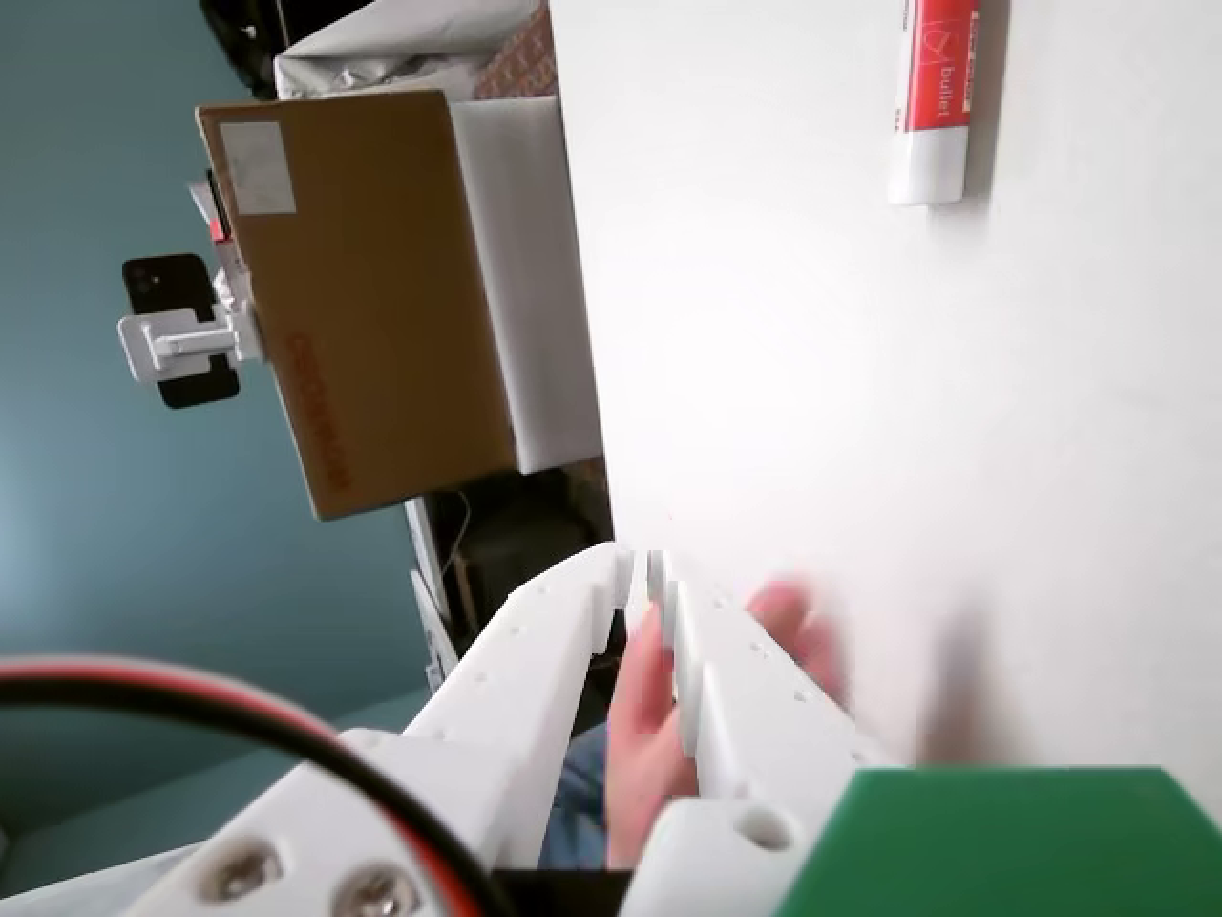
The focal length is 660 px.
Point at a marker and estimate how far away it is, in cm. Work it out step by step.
Position in the image: (940, 27)
Edges: (898, 99), (970, 105)
Apparent span = sqrt((970 - 898)**2 + (105 - 99)**2) = 72 px
Real span ~ 1.7 cm
Depth = focal length * real span / apparent span = 660 * 1.7 / 72 = 15.6 cm
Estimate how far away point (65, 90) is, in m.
2.613
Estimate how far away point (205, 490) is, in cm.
323.4
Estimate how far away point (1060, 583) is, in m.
0.185
